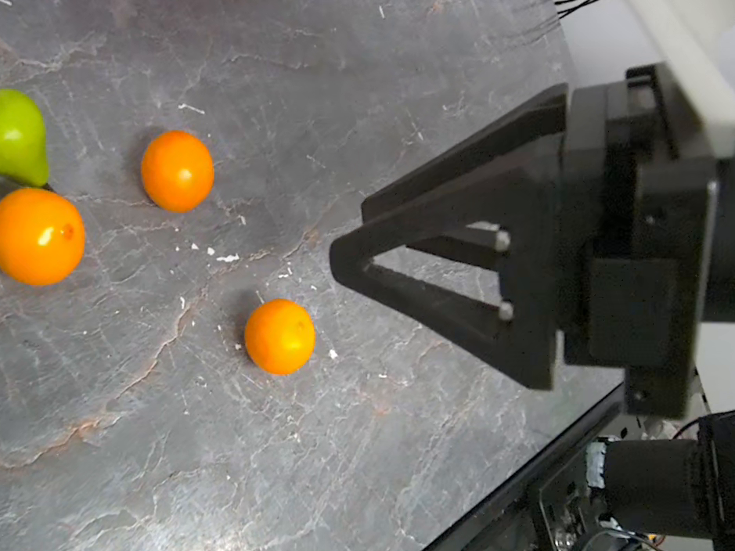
Please tell me whether the spot at [540, 495] or the spot at [671, 93] is farther from the camera.
the spot at [540, 495]
Can you see whether the spot at [461, 186] or the spot at [383, 345] is farther from the camera?
the spot at [383, 345]
I'm wondering how far the spot at [293, 538] is from the spot at [540, 495].
roughly 207 millimeters
Is it the spot at [293, 538] or the spot at [641, 238] that's farther from the camera?
the spot at [293, 538]
What's the range from the camera to the spot at [638, 174]?
roughly 142 millimeters
